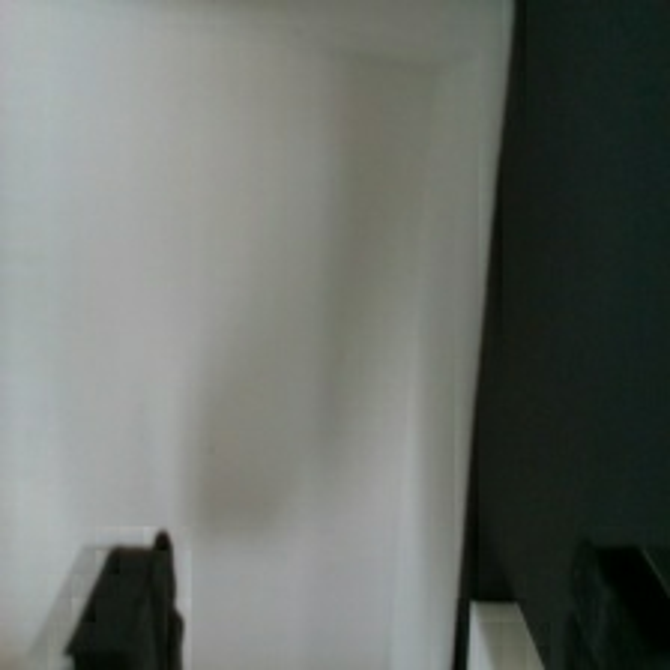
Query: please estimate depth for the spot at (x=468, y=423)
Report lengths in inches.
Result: About 7.7 inches.
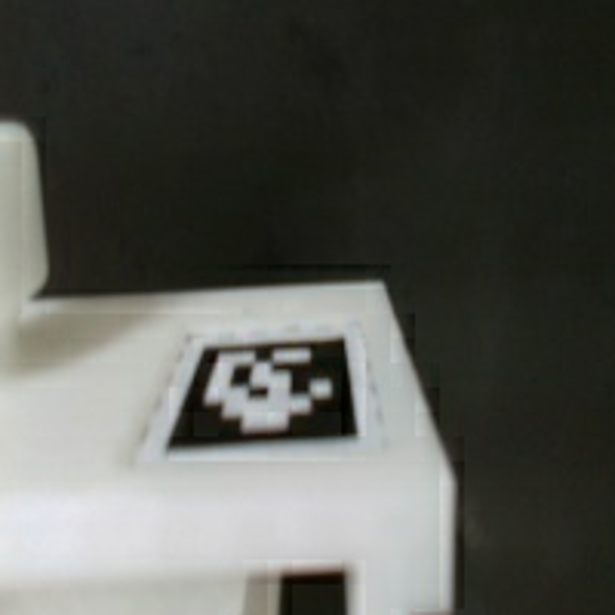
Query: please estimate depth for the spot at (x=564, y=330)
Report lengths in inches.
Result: About 5.2 inches.
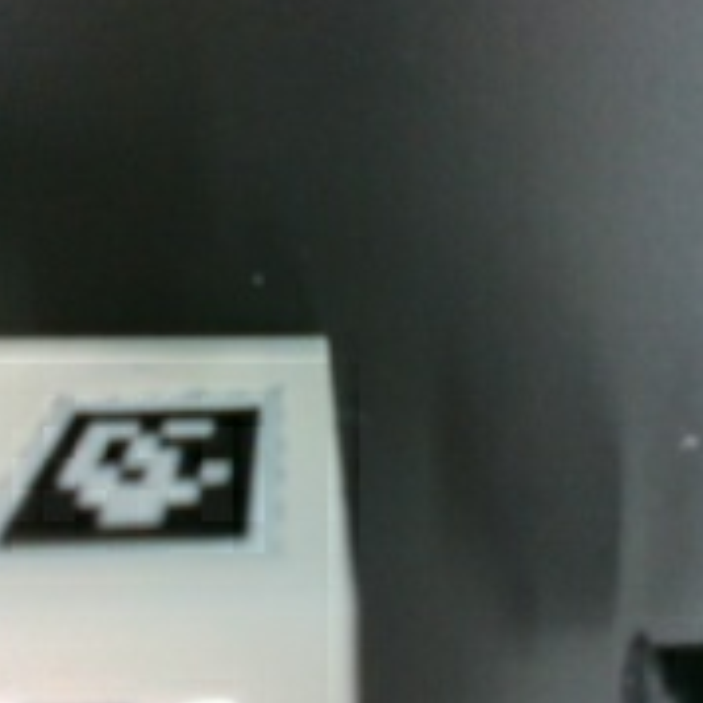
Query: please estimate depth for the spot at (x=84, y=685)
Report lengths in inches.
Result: About 1.7 inches.
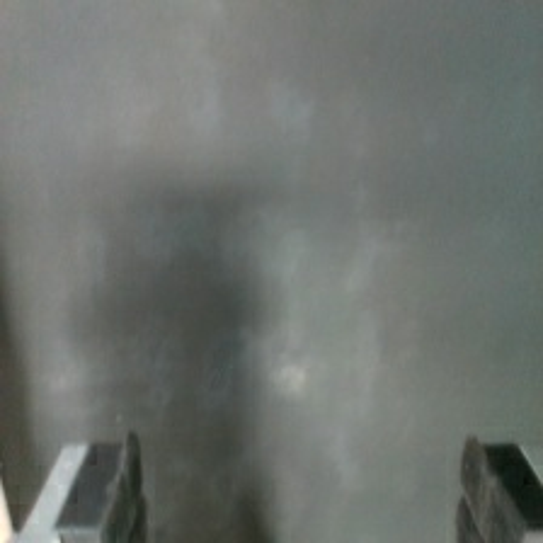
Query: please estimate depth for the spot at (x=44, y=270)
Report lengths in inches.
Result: About 5.5 inches.
